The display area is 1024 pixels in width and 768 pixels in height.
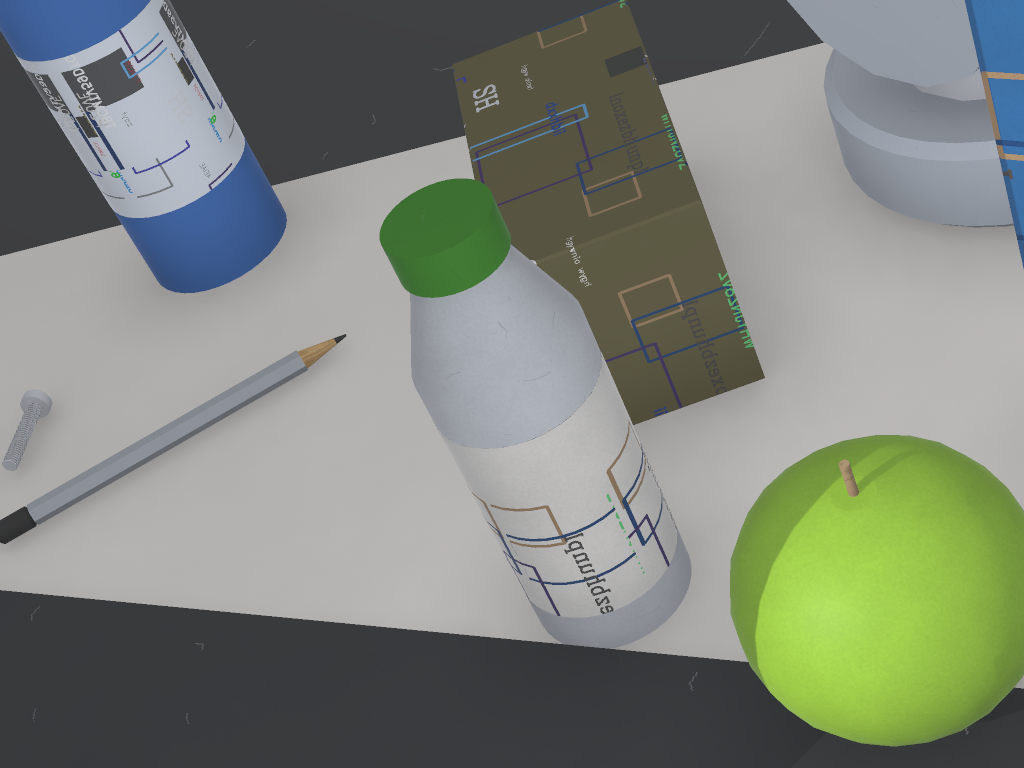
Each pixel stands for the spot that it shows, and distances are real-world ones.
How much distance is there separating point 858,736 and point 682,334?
16.3 centimetres

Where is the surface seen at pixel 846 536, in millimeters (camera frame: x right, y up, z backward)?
(77, -35, -415)

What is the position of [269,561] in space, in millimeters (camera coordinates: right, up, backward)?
(-80, -58, -590)

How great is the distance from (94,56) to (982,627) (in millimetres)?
395

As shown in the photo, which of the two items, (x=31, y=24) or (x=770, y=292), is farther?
(x=31, y=24)

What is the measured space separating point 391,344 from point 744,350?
148 millimetres

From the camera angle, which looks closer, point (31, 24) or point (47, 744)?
point (47, 744)

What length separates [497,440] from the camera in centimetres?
45.8

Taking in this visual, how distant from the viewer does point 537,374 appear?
0.449 meters

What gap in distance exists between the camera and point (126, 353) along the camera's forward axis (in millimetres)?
710

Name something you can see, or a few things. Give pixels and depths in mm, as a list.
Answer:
- bolt (33,411): 689 mm
- box (608,205): 538 mm

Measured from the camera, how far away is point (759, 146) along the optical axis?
0.662 metres

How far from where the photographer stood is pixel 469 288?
0.440 metres

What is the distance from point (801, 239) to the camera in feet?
2.015

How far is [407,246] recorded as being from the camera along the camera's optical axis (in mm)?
436

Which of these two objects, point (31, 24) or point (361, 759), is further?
point (31, 24)

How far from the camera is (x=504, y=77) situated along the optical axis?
0.613 m

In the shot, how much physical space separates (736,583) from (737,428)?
0.414ft
